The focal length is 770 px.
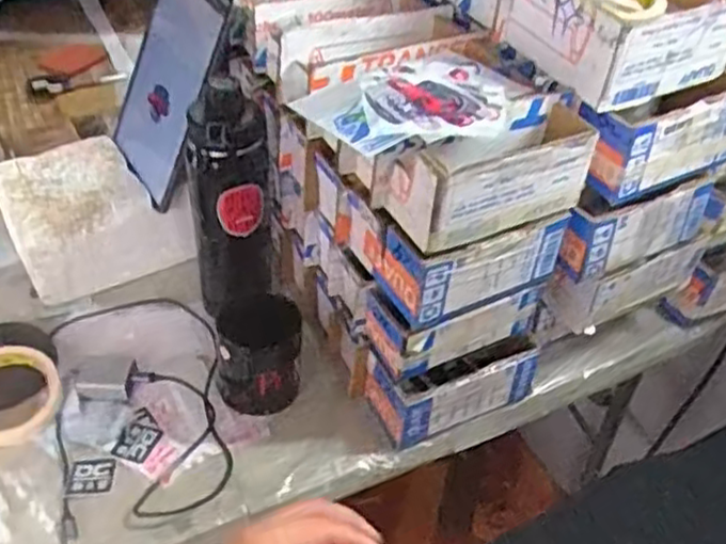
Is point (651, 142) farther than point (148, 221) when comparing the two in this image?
No

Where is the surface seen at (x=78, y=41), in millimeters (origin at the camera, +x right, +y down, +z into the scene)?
(-559, -455, 1533)

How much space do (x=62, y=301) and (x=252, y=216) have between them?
29.9cm

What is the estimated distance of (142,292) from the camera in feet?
3.009

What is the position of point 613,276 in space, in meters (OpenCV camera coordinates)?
(0.239, 0.005, 0.722)

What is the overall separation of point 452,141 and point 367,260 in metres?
0.154

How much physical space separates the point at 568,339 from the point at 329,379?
276 millimetres

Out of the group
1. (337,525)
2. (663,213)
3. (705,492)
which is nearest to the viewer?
(337,525)

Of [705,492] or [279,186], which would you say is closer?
[705,492]

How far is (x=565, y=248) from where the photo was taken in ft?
2.219

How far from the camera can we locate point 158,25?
2.773 feet

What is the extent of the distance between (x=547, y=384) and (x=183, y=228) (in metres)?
0.447

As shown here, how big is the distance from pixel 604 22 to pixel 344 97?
0.211 meters

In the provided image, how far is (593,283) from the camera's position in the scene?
714 mm

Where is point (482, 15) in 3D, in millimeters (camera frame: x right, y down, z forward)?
(113, -243, 717)

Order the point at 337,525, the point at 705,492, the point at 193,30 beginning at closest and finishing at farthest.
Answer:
the point at 337,525, the point at 705,492, the point at 193,30

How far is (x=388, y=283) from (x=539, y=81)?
21.8cm

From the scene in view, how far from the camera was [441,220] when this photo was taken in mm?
566

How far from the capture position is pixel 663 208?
2.282ft

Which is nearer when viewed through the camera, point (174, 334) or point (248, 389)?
point (248, 389)

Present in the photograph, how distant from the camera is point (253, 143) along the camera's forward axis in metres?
0.734

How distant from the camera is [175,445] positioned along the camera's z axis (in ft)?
2.442

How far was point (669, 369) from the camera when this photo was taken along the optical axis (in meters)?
1.143
